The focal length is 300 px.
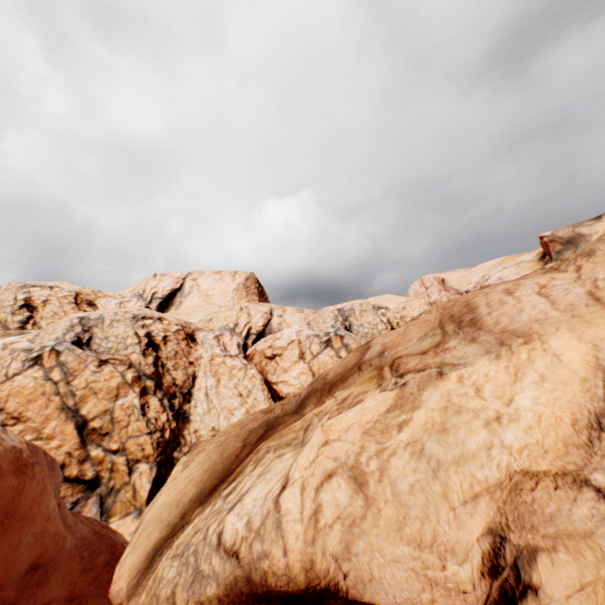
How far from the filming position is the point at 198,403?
30203mm

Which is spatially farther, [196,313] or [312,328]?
[196,313]

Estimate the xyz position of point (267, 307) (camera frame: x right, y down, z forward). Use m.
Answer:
(-5.12, 0.75, 43.69)

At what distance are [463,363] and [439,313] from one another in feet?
12.2

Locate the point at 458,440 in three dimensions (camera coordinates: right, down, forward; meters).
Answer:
(2.01, 1.77, 3.89)

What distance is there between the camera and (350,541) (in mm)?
3479

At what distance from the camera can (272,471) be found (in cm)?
613

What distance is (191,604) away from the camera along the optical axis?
5102mm

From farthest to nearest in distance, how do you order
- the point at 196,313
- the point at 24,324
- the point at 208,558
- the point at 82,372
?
the point at 24,324 > the point at 196,313 > the point at 82,372 > the point at 208,558

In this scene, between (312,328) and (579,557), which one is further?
(312,328)

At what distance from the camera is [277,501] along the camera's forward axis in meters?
4.18

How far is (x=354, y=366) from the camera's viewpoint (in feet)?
27.5

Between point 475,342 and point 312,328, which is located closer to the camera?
point 475,342

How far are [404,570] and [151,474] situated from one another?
2670 cm

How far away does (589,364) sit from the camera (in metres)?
4.46

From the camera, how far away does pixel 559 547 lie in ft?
11.8

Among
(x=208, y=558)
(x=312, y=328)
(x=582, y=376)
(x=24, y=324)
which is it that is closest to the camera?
(x=582, y=376)

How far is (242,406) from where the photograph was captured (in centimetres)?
3241

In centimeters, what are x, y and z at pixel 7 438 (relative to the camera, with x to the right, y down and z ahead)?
(-773, 355, 791)

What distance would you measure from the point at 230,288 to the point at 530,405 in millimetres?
69304

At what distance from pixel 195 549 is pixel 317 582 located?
2841mm

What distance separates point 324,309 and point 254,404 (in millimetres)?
16218

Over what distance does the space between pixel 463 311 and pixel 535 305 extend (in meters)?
1.83
